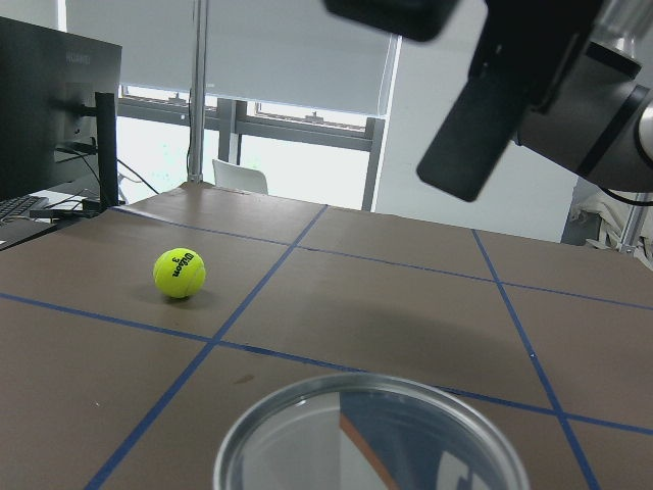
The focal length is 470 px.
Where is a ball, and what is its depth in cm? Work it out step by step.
Position in the image: (180, 273)
Edge pixels: (153, 273), (205, 273)
Size in pixels = 205 - 153 = 52 px
Actual size ≈ 6.8 cm
Distance = focal length × actual size / size in pixels = 470 × 6.8 / 52 = 61.5 cm
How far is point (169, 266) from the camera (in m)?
0.631
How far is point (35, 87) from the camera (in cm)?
87.2
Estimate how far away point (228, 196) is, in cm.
124.7
